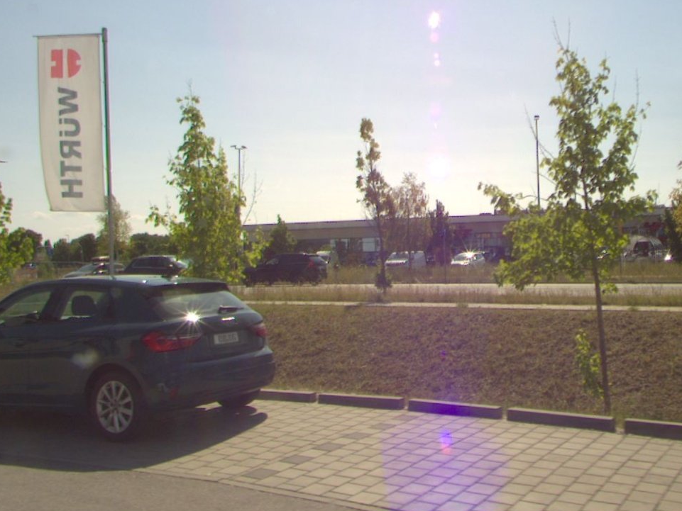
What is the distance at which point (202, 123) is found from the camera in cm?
1469

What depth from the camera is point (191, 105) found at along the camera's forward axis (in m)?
14.7

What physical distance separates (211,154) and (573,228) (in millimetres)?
7495

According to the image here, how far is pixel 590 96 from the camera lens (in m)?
9.97

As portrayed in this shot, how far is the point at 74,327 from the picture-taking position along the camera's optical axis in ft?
22.1

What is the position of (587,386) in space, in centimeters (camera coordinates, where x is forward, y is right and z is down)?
(1034, 380, 195)

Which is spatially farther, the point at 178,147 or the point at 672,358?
the point at 178,147

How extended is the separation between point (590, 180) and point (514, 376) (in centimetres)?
475

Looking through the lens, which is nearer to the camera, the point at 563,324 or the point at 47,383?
the point at 47,383

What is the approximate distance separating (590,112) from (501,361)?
5526mm

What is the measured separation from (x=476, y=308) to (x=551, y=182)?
5904 millimetres

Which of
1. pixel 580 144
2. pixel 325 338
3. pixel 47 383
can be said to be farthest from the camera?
pixel 325 338

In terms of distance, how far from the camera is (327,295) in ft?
72.8

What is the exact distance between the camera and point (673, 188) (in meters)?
36.1

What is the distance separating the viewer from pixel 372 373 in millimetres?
14537

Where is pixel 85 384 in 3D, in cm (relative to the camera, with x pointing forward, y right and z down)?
(657, -224, 111)

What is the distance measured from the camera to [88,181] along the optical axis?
668 inches

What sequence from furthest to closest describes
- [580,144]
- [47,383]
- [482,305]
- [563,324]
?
[482,305] → [563,324] → [580,144] → [47,383]

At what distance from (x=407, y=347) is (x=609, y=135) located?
6.62 meters

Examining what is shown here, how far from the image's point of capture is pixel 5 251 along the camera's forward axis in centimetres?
1751

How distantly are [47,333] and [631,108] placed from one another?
7.60 metres

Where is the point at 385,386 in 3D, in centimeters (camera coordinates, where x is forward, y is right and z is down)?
(1403, 93, 255)

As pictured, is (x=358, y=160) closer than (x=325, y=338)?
No
